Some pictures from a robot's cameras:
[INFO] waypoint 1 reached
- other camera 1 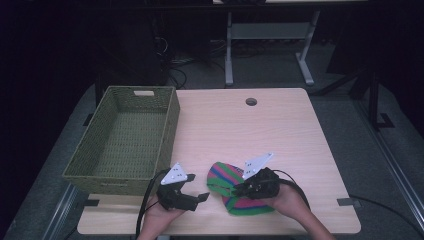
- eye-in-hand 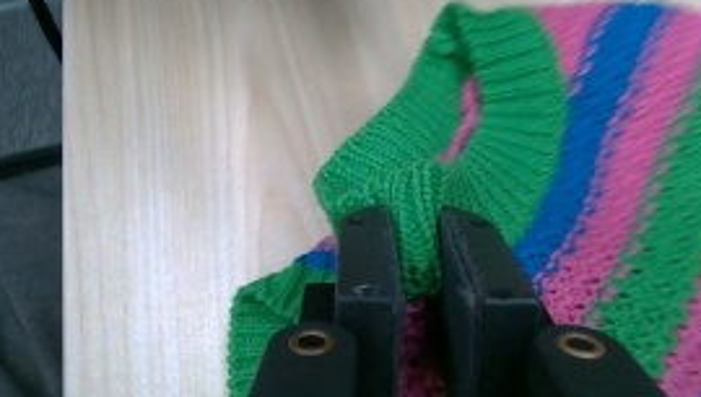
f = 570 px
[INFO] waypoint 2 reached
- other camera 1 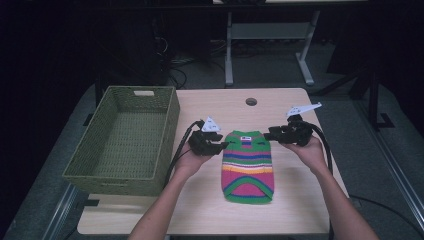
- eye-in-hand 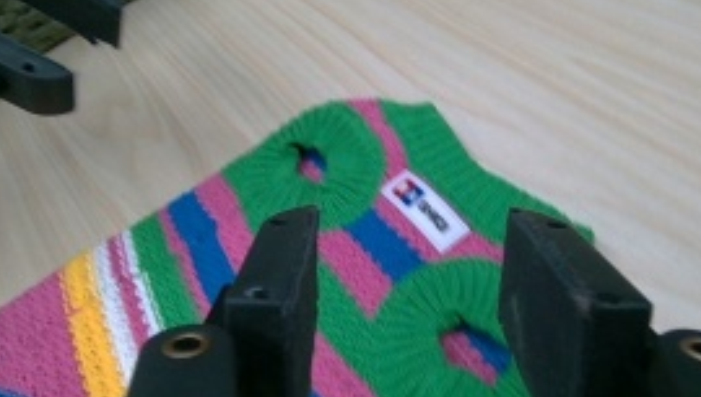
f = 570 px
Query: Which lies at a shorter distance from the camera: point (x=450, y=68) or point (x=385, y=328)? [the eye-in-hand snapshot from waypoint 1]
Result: point (x=385, y=328)
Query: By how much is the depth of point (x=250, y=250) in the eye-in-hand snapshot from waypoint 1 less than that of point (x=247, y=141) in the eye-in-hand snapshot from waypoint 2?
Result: 9.4cm
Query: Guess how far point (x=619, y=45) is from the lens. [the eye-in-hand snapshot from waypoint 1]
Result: roughly 15.3cm
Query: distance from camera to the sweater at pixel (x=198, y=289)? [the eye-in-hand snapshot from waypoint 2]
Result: roughly 21.5cm
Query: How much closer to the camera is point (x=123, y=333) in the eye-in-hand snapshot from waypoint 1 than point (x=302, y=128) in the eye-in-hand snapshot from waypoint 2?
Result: 8.1cm
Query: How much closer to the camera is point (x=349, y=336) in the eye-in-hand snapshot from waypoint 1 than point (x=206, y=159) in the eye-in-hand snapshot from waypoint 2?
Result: 19.7cm
